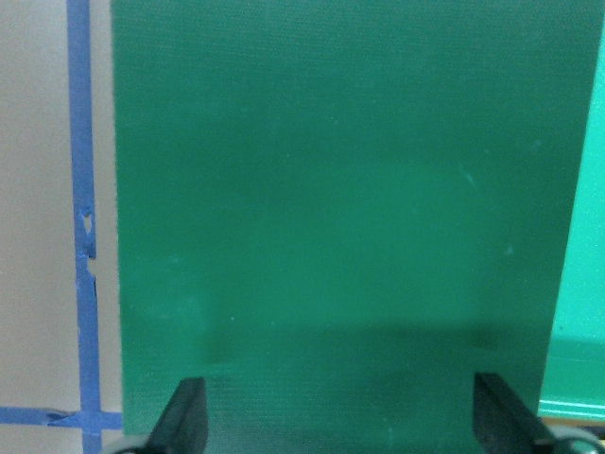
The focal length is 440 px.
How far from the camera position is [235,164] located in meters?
0.140

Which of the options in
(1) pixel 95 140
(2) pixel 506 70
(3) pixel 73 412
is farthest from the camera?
(3) pixel 73 412

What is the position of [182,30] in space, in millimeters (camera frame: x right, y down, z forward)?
(-37, -59, 133)

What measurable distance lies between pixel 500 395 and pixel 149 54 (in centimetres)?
14.5

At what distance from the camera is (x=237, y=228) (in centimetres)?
14.4

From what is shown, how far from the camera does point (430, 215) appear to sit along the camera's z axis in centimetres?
14.5

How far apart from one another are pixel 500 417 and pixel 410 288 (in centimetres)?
4.6

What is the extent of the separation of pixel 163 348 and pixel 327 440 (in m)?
0.068

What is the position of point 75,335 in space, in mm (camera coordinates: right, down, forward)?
(-117, 55, 224)

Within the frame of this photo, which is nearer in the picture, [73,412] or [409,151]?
[409,151]

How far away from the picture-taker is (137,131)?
0.137m

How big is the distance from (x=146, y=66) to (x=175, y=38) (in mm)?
12

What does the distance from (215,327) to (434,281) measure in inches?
3.01

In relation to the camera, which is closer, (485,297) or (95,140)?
(485,297)

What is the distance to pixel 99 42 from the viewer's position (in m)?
0.199

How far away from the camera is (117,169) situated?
0.457ft

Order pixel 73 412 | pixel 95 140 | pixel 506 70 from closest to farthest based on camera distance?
pixel 506 70
pixel 95 140
pixel 73 412

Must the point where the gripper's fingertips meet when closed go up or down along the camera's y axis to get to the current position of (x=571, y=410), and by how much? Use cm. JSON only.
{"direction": "down", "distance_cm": 3.1}

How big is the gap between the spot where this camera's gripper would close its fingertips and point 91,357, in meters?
0.139

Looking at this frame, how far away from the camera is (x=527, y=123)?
5.53 inches

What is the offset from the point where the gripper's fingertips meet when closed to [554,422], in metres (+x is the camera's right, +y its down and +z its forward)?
(0.116, 0.042, 0.063)

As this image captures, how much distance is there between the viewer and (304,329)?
151 millimetres

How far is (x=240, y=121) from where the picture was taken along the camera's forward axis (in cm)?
13.8

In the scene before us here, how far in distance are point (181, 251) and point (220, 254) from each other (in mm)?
13

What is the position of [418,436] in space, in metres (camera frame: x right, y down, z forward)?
(0.042, 0.077, 0.161)

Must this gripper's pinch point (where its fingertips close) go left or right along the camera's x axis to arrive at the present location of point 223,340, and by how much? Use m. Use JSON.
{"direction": "left", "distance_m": 0.040}
